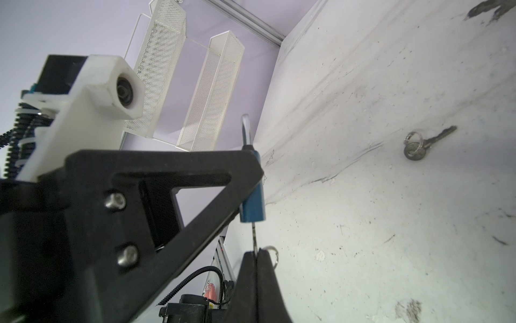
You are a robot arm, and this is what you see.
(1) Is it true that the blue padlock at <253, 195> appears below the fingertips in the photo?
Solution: No.
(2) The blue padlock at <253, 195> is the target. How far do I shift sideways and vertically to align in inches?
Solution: Right by 0.0 inches and up by 1.2 inches.
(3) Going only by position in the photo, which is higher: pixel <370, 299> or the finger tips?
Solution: The finger tips.
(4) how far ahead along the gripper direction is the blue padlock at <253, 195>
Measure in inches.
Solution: 0.5 inches.
